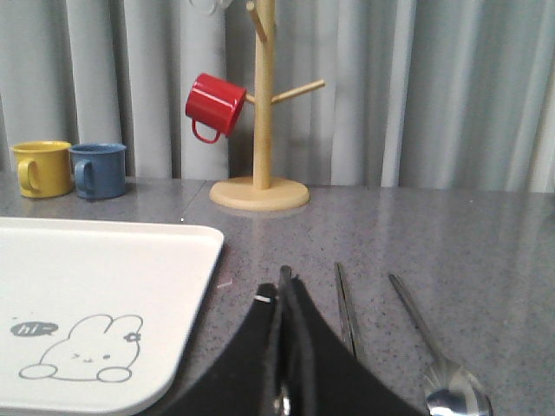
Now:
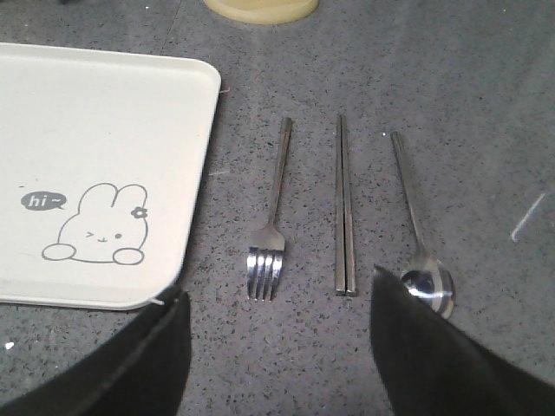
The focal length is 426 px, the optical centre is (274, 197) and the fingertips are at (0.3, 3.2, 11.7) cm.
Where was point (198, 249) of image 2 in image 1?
[192, 369]
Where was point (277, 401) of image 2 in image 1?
out of view
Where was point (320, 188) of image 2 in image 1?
[323, 316]
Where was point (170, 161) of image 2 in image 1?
[170, 297]
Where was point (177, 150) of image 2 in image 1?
[178, 289]
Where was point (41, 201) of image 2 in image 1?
[31, 329]
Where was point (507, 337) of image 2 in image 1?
out of view
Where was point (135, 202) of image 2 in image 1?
[130, 328]
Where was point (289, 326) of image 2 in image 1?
out of view
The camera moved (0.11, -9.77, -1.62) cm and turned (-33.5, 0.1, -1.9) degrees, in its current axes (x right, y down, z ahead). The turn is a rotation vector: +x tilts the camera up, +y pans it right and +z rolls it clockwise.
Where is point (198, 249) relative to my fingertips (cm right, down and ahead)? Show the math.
In image 1: (192, 369)
Lens distortion: small
Corrected for the turn = (192, 369) rotated by (33.5, -0.1, 1.9) degrees = (194, 108)
Shift in y = 108 - 249 = -141 px
Pixels from centre = 108 - 197 = -89 px
Depth = (focal length × move down - pixels from centre × move ahead) / shift = (426 × (-9.77) - (-89) × (-1.62)) / (-141) = (-4162.02 - 144.18) / (-141) = -4306.2 / (-141) = 30.5 cm
Right of the camera = (x - centre x) × depth / focal length = (198 - 274) × 30.5 / 426 = -5.4 cm
Down from the camera = (y - centre y) × depth / focal length = (249 - 197) × 30.5 / 426 = 3.7 cm
From the fingertips = (right, down, depth) - fingertips = (-5.4, 3.7, 30.5) - (0.3, 3.2, 11.7) = (-5.7, 0.5, 18.8) cm
Between the fingers? no
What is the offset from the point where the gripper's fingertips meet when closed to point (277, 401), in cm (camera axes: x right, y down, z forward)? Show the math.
In image 1: out of view, so can't triangulate
Estimated depth ≈ 24.4 cm
Right of the camera = (x - centre x) × depth / focal length = (277 - 274) × 24.4 / 426 = 0.2 cm
Down from the camera = (y - centre y) × depth / focal length = (401 - 197) × 24.4 / 426 = 11.7 cm
From the fingertips = (right, down, depth) - fingertips = (0.2, 11.7, 24.4) - (0.3, 3.2, 11.7) = (-0.1, 8.5, 12.7) cm
Between the fingers? no
